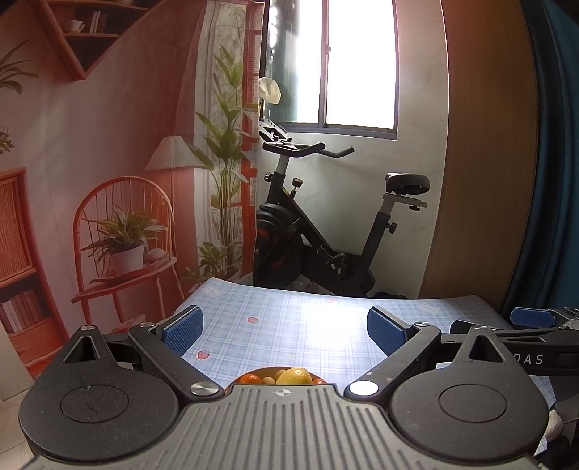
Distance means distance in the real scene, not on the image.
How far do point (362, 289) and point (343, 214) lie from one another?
463 mm

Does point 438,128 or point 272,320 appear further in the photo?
point 438,128

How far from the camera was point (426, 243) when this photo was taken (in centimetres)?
132.3

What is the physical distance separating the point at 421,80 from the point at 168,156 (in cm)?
130.0

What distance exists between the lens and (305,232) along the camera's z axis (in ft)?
4.508

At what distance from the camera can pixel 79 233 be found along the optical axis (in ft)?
2.132

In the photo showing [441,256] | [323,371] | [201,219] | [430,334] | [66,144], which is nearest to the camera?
[430,334]

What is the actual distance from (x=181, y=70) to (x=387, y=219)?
3.436 ft

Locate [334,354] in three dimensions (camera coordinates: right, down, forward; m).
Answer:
(0.104, 0.221, 0.512)

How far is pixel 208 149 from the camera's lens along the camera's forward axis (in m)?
1.031

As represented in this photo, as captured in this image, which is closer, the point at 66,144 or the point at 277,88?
the point at 66,144

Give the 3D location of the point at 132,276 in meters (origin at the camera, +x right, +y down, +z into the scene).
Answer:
(-0.535, 0.108, 0.853)

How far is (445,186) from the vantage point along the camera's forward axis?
70.7 cm

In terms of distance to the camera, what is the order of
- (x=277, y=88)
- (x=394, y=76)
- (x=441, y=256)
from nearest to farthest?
(x=441, y=256)
(x=394, y=76)
(x=277, y=88)

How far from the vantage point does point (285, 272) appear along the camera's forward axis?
4.907 ft

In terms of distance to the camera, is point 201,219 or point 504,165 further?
point 201,219

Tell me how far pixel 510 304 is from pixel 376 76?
4.616ft

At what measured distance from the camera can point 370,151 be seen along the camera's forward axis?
134.9 cm

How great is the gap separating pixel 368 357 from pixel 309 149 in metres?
0.816

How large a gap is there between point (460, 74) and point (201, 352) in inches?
40.15

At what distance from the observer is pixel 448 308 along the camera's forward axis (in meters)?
0.656

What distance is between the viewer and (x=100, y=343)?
0.239 ft

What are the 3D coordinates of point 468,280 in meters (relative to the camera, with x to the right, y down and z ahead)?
(0.606, 0.113, 0.734)
